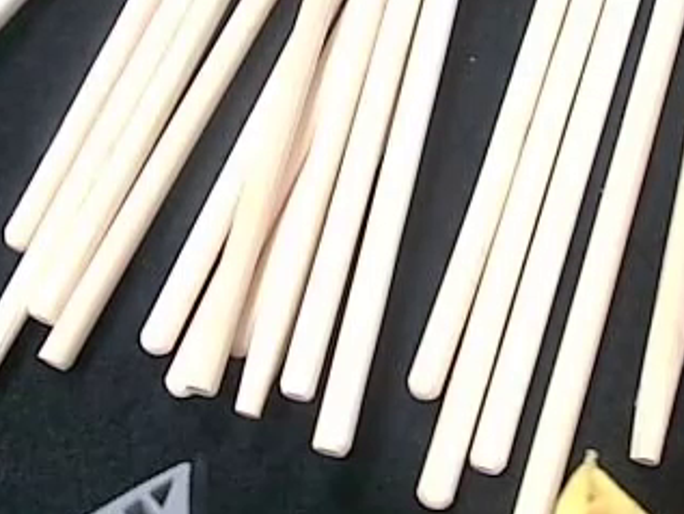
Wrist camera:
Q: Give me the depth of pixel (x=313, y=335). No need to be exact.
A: 17 cm
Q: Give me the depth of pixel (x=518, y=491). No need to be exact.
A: 16 cm
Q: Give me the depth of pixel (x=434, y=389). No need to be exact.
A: 17 cm
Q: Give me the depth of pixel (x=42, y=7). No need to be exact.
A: 20 cm
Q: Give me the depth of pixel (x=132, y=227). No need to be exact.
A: 18 cm
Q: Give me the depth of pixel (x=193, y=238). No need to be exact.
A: 18 cm
